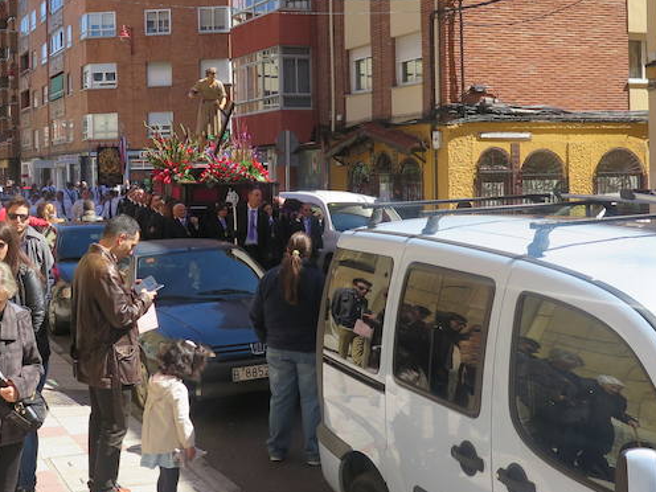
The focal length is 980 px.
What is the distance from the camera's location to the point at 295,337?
7003mm

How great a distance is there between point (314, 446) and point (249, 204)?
7.09 metres

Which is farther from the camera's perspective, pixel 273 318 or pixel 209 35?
pixel 209 35

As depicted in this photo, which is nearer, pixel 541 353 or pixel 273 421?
pixel 541 353

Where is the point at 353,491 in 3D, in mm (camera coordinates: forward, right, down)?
(5222, 132, 1281)

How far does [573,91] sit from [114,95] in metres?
30.1

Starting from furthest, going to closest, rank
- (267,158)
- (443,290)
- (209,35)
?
1. (209,35)
2. (267,158)
3. (443,290)

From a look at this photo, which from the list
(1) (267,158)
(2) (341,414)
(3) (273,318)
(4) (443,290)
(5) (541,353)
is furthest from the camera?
(1) (267,158)

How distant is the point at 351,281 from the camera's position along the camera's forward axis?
215 inches

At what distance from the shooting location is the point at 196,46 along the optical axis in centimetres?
4762

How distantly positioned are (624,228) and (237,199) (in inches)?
426

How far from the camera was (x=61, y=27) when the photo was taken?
5481 centimetres

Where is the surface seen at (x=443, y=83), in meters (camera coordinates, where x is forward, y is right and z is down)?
(22.05, 2.61, -3.67)

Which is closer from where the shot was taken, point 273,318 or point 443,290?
point 443,290

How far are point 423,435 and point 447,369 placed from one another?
1.16 ft

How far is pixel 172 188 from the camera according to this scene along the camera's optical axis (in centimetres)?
1531

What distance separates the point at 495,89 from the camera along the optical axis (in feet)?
73.2

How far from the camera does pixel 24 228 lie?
6965 millimetres

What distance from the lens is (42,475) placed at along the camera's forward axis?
270 inches

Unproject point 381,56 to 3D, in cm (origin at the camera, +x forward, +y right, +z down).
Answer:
(2410, 133, -471)

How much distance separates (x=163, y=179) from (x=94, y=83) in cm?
3498

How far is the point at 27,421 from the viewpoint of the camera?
15.5 ft

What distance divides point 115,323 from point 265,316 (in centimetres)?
156
